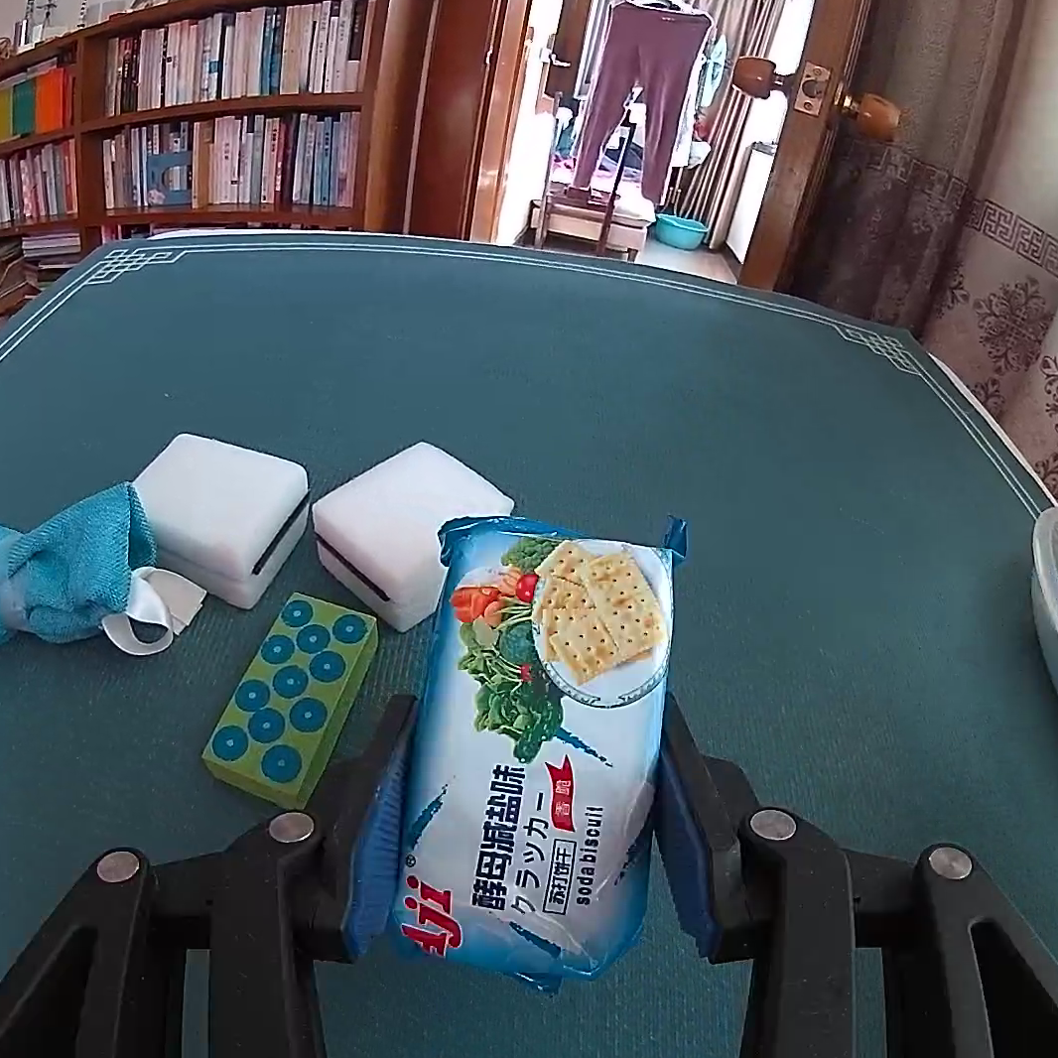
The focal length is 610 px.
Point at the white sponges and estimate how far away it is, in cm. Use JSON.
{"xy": [415, 548], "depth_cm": 18.0}
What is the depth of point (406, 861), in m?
0.091
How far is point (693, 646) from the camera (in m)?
0.204
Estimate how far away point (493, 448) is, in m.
0.264
